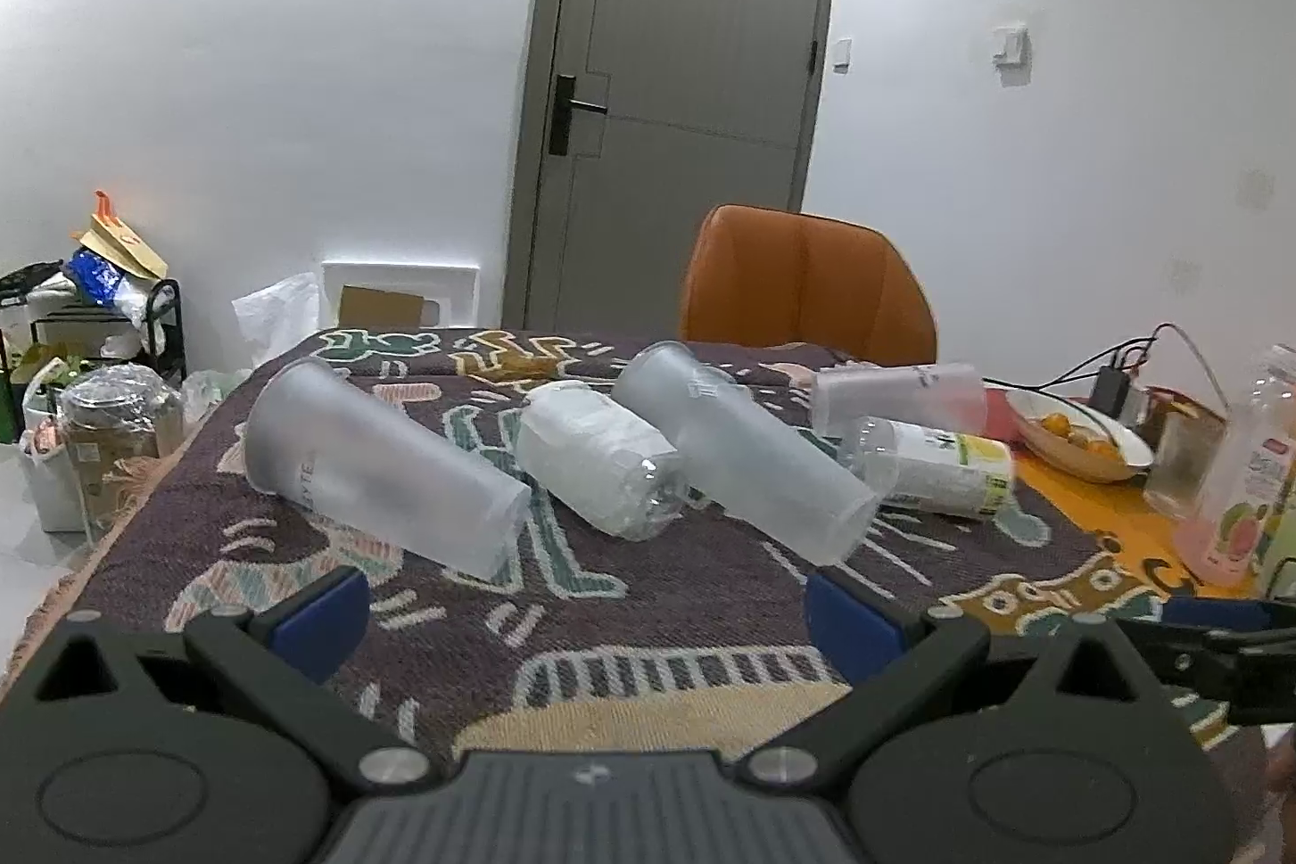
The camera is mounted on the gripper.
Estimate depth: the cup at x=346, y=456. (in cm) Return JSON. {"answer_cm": 33.2}
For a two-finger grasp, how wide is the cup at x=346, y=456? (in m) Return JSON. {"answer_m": 0.066}
